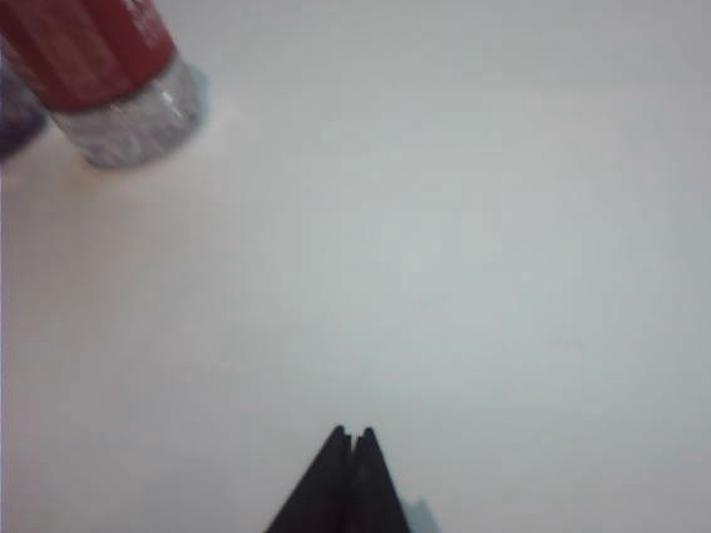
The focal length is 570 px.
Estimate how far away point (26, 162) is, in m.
0.288
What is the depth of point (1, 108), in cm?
28.6
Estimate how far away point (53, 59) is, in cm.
22.6
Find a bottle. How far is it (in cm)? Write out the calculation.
Position in the image: (88, 40)
Endpoints: (19, 75), (153, 5)
Span in the image = √((153 − 19)² + (75 − 5)²) = 151 px
Actual span ≈ 6.1 cm
Distance from the camera = focal length × actual span / span in the image = 570 × 6.1 / 151 = 23.0 cm
